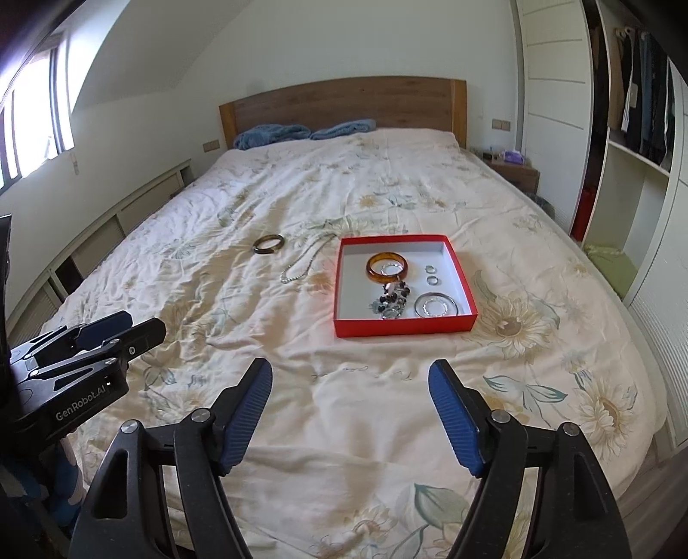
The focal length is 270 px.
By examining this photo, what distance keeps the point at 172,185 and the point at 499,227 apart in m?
2.28

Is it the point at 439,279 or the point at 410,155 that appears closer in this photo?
the point at 439,279

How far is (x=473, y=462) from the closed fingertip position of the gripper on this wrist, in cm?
7.7

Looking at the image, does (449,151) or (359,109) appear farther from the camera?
(359,109)

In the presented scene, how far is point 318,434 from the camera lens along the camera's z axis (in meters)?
0.27

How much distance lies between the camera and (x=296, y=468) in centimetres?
23.0

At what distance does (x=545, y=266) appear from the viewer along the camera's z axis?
0.42 meters

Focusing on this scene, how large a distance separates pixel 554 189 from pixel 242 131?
2.29 m

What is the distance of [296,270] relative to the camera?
0.51m

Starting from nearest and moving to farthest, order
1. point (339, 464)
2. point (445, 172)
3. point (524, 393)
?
point (339, 464) → point (524, 393) → point (445, 172)

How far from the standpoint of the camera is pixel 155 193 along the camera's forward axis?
151.4cm

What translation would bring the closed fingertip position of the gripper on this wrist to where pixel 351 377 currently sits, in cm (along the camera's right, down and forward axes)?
(0.0, 6.9, 19.2)

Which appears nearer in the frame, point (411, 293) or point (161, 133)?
point (411, 293)

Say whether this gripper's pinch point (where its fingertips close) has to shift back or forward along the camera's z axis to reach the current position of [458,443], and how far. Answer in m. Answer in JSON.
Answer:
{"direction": "back", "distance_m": 0.052}

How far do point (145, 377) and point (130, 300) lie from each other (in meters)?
0.29

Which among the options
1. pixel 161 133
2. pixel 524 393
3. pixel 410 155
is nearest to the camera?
pixel 524 393

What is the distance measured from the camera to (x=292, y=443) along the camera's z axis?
25.7cm

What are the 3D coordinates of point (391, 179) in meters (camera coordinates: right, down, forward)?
(0.146, -0.401, 0.870)

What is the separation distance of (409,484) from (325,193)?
796mm

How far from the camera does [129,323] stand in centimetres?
16.5

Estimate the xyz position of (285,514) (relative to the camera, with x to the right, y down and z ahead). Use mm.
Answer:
(-67, 225, 195)

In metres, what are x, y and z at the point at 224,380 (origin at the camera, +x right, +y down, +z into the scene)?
(-0.171, 0.117, 0.316)

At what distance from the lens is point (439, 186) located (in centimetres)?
79.3

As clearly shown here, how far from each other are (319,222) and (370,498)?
58.4 centimetres

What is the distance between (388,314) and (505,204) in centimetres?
56.7

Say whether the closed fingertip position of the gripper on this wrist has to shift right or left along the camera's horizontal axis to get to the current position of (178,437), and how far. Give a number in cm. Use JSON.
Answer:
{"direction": "left", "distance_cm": 5.5}

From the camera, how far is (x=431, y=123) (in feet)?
5.11
